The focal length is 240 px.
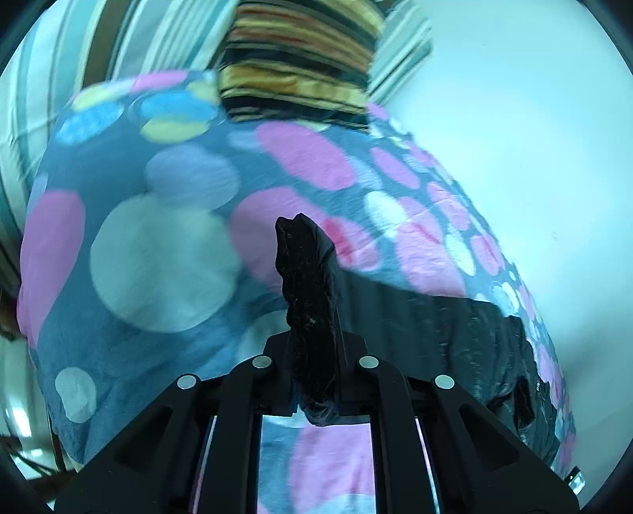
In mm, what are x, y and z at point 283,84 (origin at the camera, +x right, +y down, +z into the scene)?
(-58, -291, 338)

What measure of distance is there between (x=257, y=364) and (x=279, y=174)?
0.782ft

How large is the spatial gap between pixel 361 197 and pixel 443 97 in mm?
704

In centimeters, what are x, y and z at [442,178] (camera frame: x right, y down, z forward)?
(38.6, -23.6, 65.4)

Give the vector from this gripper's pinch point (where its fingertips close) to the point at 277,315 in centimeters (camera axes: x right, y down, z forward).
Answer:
(-2.8, 0.8, 3.8)

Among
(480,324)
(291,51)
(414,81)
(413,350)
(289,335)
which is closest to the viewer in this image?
(289,335)

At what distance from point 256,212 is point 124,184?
12.3 cm

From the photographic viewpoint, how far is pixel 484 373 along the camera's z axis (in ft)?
0.729

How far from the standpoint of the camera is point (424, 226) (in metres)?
0.404

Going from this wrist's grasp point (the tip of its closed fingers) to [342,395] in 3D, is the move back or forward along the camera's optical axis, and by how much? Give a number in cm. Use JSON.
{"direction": "back", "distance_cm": 6.8}

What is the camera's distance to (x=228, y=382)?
6.1 centimetres

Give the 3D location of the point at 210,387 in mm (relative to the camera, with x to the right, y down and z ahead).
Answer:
(-34, 42, 65)

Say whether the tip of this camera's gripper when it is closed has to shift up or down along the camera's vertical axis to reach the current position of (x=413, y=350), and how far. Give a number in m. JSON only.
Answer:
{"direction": "down", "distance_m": 0.053}

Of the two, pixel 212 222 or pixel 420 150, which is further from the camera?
pixel 420 150

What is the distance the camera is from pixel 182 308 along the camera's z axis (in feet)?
0.435

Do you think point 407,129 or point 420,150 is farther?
point 407,129

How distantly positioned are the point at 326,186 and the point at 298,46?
0.271m

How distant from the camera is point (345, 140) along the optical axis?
1.498 feet

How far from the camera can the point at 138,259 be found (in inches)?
5.02

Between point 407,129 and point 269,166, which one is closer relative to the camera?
point 269,166

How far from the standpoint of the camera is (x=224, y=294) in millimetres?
156

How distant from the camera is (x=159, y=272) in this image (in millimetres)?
134

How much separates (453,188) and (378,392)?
782 millimetres

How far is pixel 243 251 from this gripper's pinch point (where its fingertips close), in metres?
0.087

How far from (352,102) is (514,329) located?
58.9 cm

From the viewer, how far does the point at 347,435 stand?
13.8 centimetres

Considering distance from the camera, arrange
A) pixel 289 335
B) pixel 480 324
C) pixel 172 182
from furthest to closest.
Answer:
pixel 480 324 > pixel 172 182 > pixel 289 335
